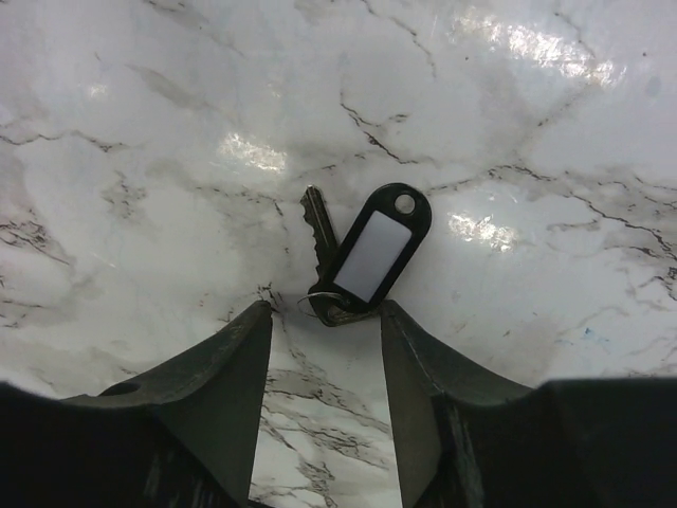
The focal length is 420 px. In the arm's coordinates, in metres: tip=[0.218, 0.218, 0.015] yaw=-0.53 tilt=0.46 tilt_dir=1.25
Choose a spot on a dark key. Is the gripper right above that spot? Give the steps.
Dark key: pixel (318, 227)
Spot straight below the gripper: (325, 305)
Gap right in the image: about -0.001 m
Gap up in the image: about 0.031 m
Image right, in the arm's axes = (cos(yaw), sin(yaw)) = (cos(-0.53), sin(-0.53)) = (0.863, -0.506)
Image up, in the arm's axes = (-sin(yaw), cos(yaw)) = (0.506, 0.863)
Move = gap right * image right + gap up * image up = -0.001 * (0.863, -0.506) + 0.031 * (0.506, 0.863) = (0.015, 0.027) m
New position = tip + move = (0.218, 0.218) + (0.015, 0.027) = (0.233, 0.245) m
Length of the move = sqrt(0.015^2 + 0.027^2) = 0.031 m
Lined up (within 0.02 m)? 0.031 >= 0.02, so no
